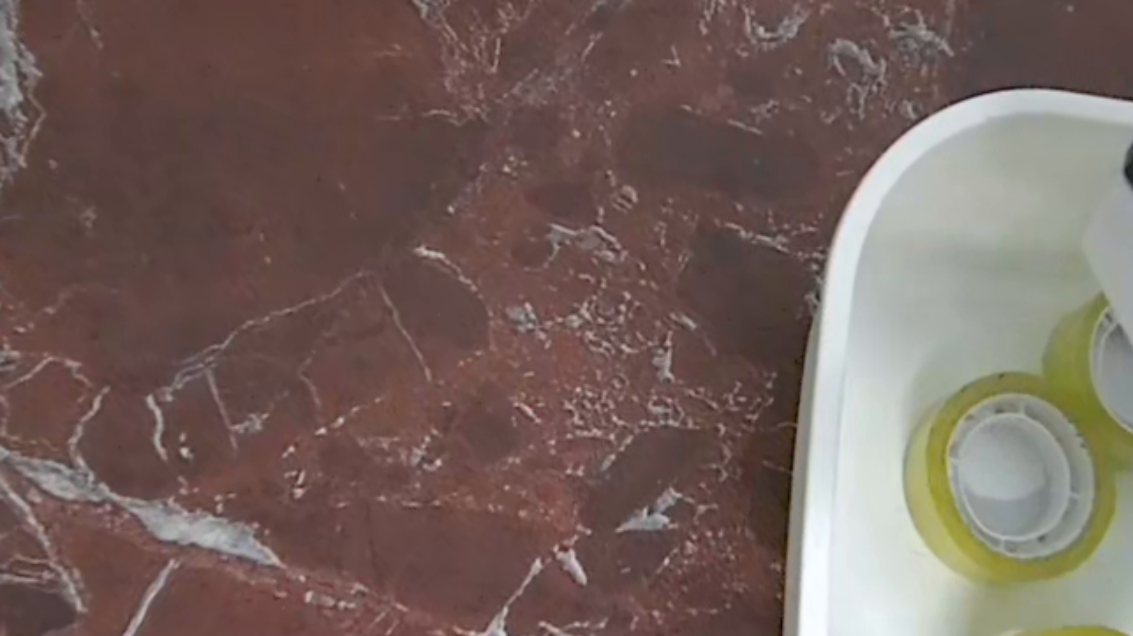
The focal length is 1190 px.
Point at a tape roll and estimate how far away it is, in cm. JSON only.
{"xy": [1003, 476], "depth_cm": 28.2}
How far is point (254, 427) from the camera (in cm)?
28.1
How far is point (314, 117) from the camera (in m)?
0.303
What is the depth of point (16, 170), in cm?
29.0
